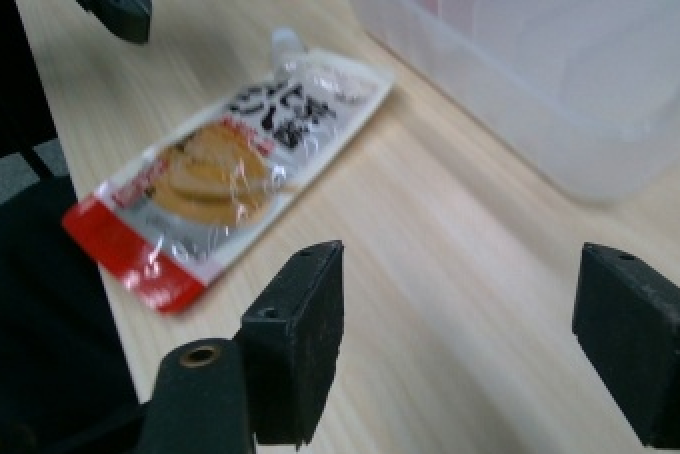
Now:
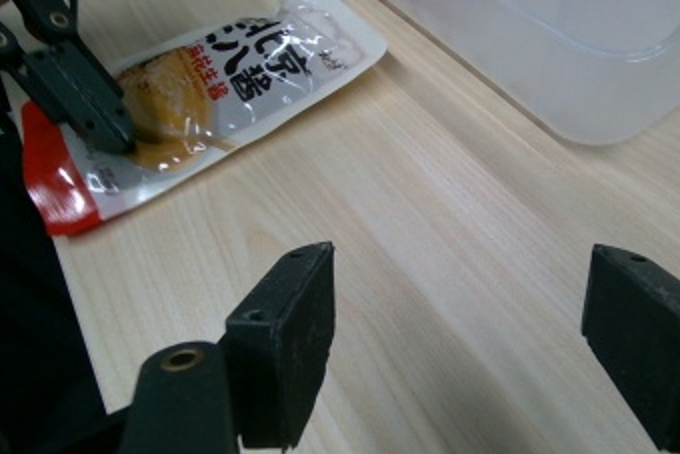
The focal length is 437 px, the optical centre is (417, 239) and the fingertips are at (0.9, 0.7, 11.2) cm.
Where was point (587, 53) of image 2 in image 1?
[586, 127]
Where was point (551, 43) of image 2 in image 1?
[554, 115]
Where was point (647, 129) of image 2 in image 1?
[645, 183]
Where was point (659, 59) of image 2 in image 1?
[650, 136]
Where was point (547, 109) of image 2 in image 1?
[552, 166]
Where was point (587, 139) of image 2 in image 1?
[589, 192]
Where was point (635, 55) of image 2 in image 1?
[628, 132]
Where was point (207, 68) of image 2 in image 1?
[246, 131]
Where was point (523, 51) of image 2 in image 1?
[529, 117]
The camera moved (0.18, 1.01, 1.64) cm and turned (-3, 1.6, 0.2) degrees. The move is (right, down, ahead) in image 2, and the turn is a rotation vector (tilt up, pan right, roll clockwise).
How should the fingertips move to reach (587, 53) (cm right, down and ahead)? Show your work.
Same point in image 1: (586, 127)
Lens distortion: small
With the camera's turn undone = (586, 127) rotated by (3, -1.6, -0.2) degrees = (574, 103)
Disparity in y = 103 − 53 = 50 px
Pixels from centre = 103 − 239 = -136 px
Depth = (focal length × move down − pixels from centre × move ahead) / disparity = (437 × 1.01 − (-136) × 1.64) / 50 = (441.37 − (-223.04)) / 50 = 664.41 / 50 = 13.3 cm
Right of the camera = (x − centre x) × depth / focal length = (587 − 417) × 13.3 / 437 = 5.2 cm
Down from the camera = (y − centre y) × depth / focal length = (53 − 239) × 13.3 / 437 = -5.7 cm
From the fingertips = (right, down, depth) − fingertips = (5.2, -5.7, 13.3) − (0.9, 0.7, 11.2) = (4.3, -6.4, 2.1) cm
Would closing now pinch that exact spot? no
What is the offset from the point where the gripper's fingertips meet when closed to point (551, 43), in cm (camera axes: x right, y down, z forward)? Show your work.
Same point in image 1: (554, 115)
Lens distortion: small
With the camera's turn undone = (554, 115) rotated by (3, -1.6, -0.2) degrees = (542, 91)
Disparity in y = 91 − 43 = 48 px
Pixels from centre = 91 − 239 = -148 px
Depth = (focal length × move down − pixels from centre × move ahead) / disparity = (437 × 1.01 − (-148) × 1.64) / 48 = (441.37 − (-242.72)) / 48 = 684.09 / 48 = 14.3 cm
Right of the camera = (x − centre x) × depth / focal length = (551 − 417) × 14.3 / 437 = 4.4 cm
Down from the camera = (y − centre y) × depth / focal length = (43 − 239) × 14.3 / 437 = -6.4 cm
From the fingertips = (right, down, depth) − fingertips = (4.4, -6.4, 14.3) − (0.9, 0.7, 11.2) = (3.5, -7.1, 3.1) cm
Would closing now pinch that exact spot? no
